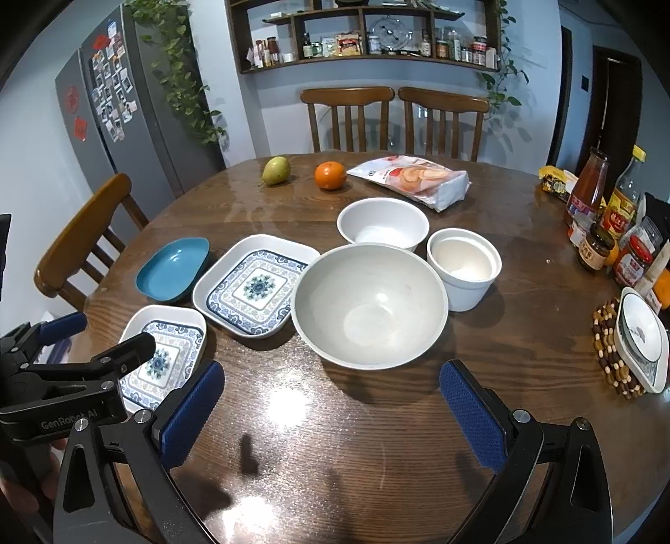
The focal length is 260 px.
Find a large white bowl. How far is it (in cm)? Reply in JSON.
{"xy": [368, 306], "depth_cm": 29.8}
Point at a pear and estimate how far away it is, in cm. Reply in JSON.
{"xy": [277, 168], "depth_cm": 50.1}
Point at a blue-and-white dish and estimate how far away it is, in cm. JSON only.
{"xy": [245, 291], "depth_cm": 32.4}
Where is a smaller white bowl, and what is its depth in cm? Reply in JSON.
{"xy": [468, 263], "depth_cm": 27.8}
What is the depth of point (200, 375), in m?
0.091
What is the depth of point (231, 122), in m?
1.152
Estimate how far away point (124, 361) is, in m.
0.117
